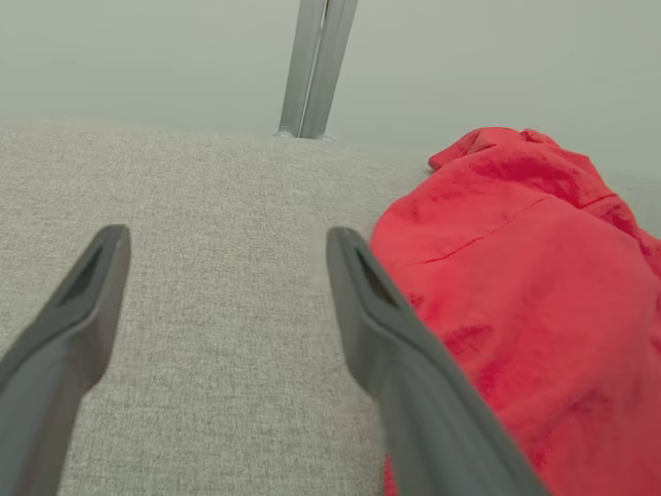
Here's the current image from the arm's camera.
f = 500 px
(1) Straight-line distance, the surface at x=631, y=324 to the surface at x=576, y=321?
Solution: 2.2 cm
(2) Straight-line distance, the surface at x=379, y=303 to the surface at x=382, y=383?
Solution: 1.3 cm
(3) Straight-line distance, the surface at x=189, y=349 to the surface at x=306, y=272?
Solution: 8.4 cm
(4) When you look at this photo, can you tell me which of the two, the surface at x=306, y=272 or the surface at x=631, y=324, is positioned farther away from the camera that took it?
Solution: the surface at x=306, y=272
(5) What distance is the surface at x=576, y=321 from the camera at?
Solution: 22.7 cm
